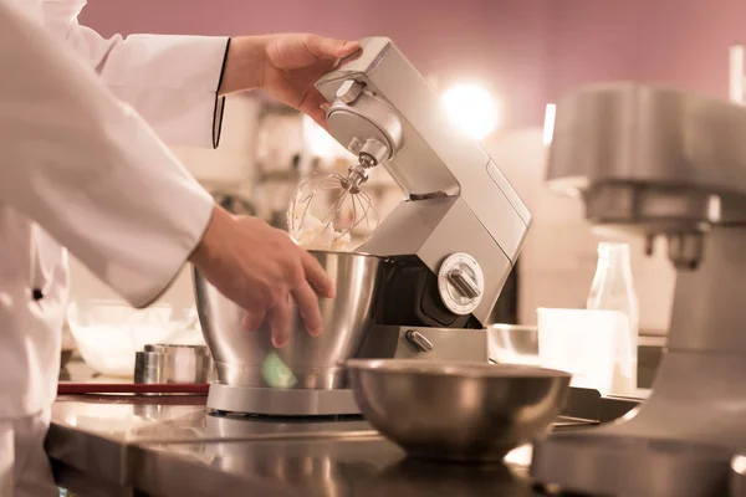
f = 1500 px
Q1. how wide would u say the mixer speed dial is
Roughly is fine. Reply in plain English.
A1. It's about 8 centimetres across.

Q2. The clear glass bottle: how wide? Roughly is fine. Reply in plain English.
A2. It's about 7 centimetres across.

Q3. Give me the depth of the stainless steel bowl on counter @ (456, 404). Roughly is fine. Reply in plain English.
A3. I'd say 143 centimetres.

